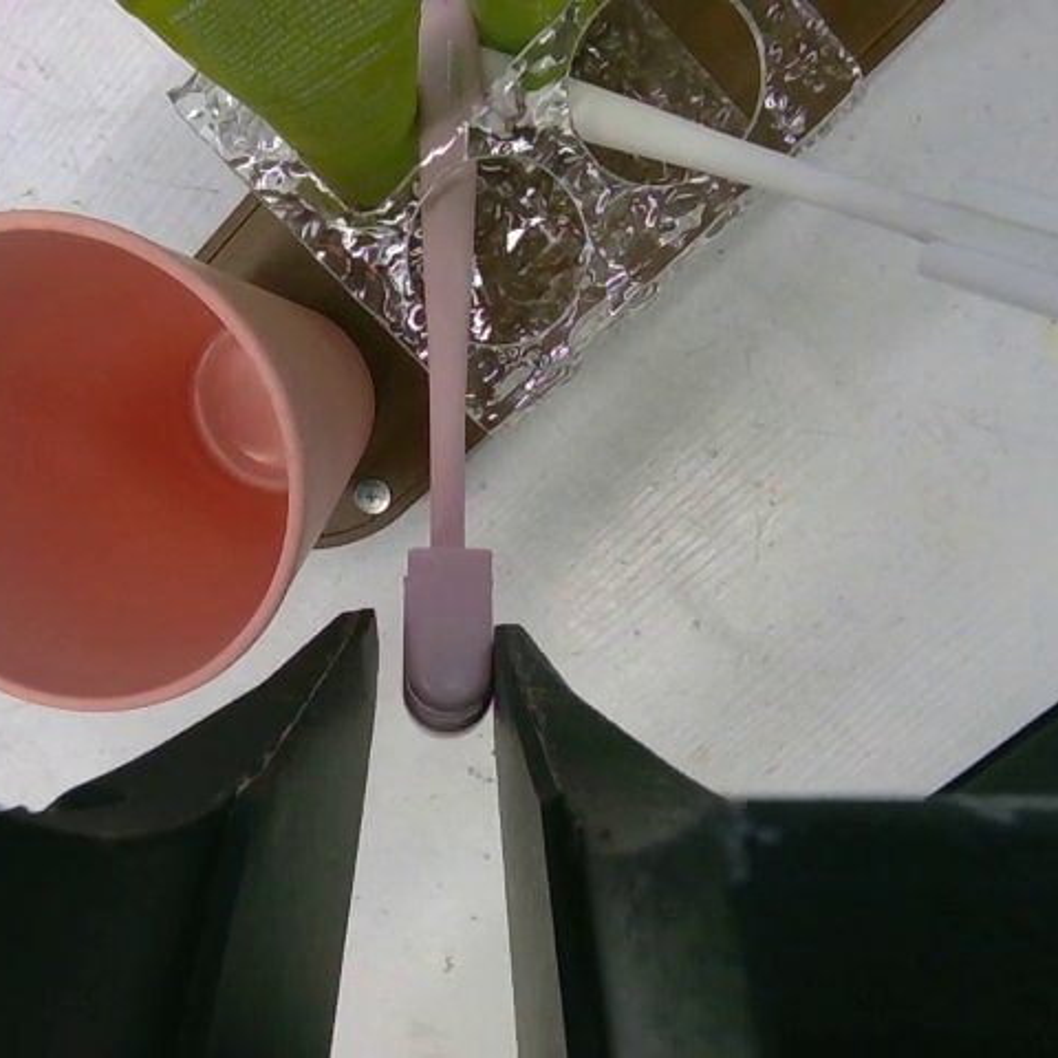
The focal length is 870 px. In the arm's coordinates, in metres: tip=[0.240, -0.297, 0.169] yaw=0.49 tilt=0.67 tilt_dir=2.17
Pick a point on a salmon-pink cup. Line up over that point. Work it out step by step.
Salmon-pink cup: at (95, 441)
Going straight down, the gripper lands at: (431, 638)
Offset right in the image ≈ -0.097 m
Offset up in the image ≈ 0.024 m
Image right, in the arm's axes = (cos(yaw), sin(yaw)) = (cos(0.49), sin(0.49)) = (0.882, 0.471)
Image up, in the arm's axes = (-sin(yaw), cos(yaw)) = (-0.471, 0.882)
Move = offset right × image right + offset up × image up = -0.097 × (0.882, 0.471) + 0.024 × (-0.471, 0.882) = (-0.097, -0.025) m
New position = tip + move = (0.240, -0.297) + (-0.097, -0.025) = (0.143, -0.322) m
Length of the move = √((-0.097)² + (-0.025)²) = 0.100 m
Lined up to begin with (within 0.02 m)? 0.100 ≥ 0.02, so no
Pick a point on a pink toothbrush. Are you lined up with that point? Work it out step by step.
Pink toothbrush: at (448, 666)
Going straight down, the gripper lands at: (431, 638)
Offset right in the image ≈ 0.004 m
Offset up in the image ≈ 0.000 m
Image right, in the arm's axes = (cos(yaw), sin(yaw)) = (cos(0.49), sin(0.49)) = (0.882, 0.471)
Image up, in the arm's axes = (-sin(yaw), cos(yaw)) = (-0.471, 0.882)
Move = offset right × image right + offset up × image up = 0.004 × (0.882, 0.471) + 0.000 × (-0.471, 0.882) = (0.004, 0.002) m
New position = tip + move = (0.240, -0.297) + (0.004, 0.002) = (0.244, -0.295) m
Length of the move = √(0.004² + 0.002²) = 0.004 m
Lined up (within 0.02 m)? 0.004 < 0.02, so yes
